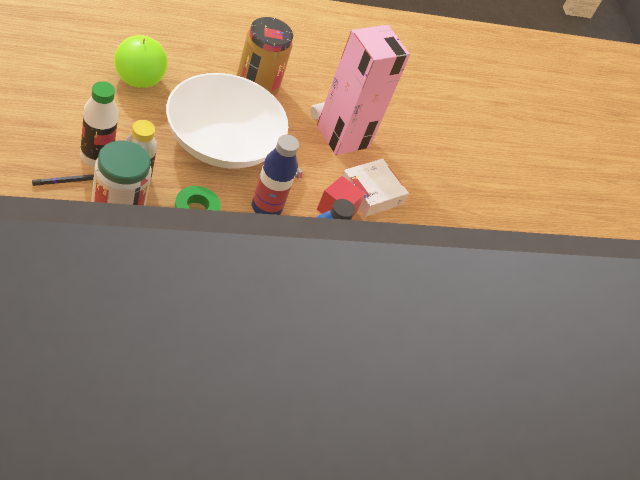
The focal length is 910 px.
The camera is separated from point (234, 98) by 1.45 meters.
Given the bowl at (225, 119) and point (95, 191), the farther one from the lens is the bowl at (225, 119).
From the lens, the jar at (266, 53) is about 1.42 meters away.
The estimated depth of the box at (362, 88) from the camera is 1.35 meters.
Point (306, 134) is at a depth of 1.48 meters.
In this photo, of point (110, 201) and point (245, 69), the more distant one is point (245, 69).
